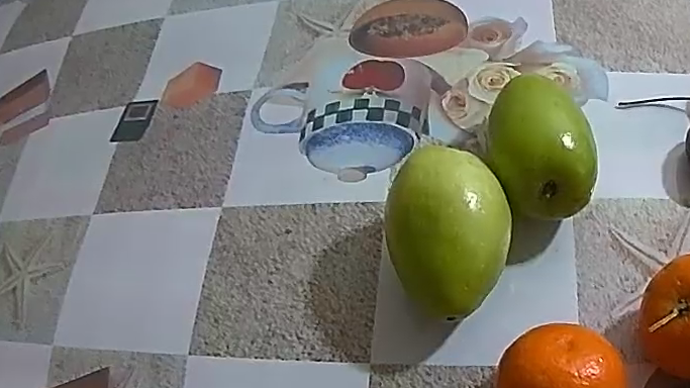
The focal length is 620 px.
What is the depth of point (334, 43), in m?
0.27
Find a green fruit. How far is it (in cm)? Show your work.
Location: (447, 220)
Endpoints: (430, 312), (462, 151)
Size in pixels = sqrt((462 - 430)^2 + (312 - 151)^2) = 164 px
Actual size: about 5.0 cm
Depth = focal length * actual size / size in pixels = 620 * 5.0 / 164 = 18.9 cm
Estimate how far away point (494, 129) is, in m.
0.20
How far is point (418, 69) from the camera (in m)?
0.25
